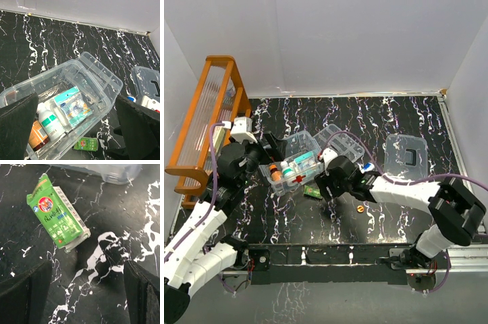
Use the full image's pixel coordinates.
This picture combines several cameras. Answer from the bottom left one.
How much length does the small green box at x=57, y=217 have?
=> 7.4 centimetres
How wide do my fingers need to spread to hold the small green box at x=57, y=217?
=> 3.7 centimetres
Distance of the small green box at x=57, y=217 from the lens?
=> 17.8 centimetres
